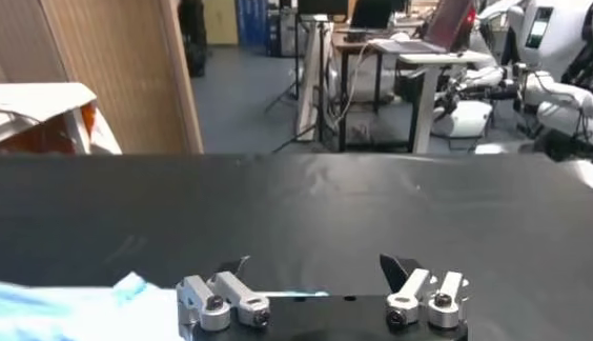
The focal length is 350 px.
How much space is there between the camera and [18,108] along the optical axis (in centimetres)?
91.1

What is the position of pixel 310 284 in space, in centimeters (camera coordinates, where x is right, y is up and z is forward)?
(1.4, -11.1, 33.3)

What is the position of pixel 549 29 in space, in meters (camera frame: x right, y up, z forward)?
(1.027, 0.569, 1.397)

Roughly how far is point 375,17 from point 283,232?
2830 millimetres

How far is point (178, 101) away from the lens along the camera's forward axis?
1.963 metres

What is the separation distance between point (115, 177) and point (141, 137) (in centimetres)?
153.9

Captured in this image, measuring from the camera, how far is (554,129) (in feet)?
5.584

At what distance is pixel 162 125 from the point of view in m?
1.980

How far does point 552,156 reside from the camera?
5.690 feet

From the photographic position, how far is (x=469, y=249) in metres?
0.371

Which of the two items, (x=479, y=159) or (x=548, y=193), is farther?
(x=479, y=159)

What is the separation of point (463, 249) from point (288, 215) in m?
0.205

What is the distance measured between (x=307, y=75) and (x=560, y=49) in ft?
4.804

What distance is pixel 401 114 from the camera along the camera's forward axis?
10.658 feet

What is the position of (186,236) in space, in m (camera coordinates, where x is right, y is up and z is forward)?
(-0.129, -0.078, 0.406)

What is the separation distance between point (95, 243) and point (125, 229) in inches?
1.39

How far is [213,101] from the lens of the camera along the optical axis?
3763mm

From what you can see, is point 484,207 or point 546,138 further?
point 546,138

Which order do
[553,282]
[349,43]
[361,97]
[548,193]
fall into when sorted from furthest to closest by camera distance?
[361,97], [349,43], [548,193], [553,282]

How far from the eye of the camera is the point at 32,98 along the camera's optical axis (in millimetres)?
998

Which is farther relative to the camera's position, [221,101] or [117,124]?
[221,101]

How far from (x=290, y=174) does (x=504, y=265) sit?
0.303m

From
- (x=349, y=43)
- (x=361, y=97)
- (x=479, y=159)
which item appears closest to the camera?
(x=479, y=159)
